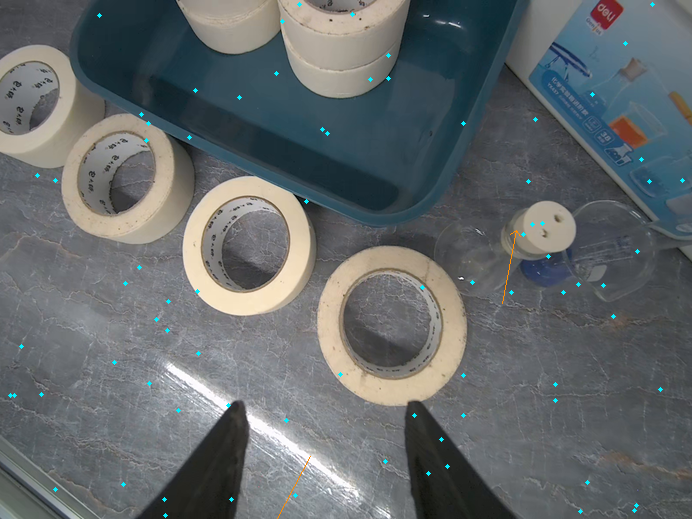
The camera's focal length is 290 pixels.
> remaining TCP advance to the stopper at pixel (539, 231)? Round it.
8 cm
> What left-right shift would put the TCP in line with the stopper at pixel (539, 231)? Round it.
right by 11 cm
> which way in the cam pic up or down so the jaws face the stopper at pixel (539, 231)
up
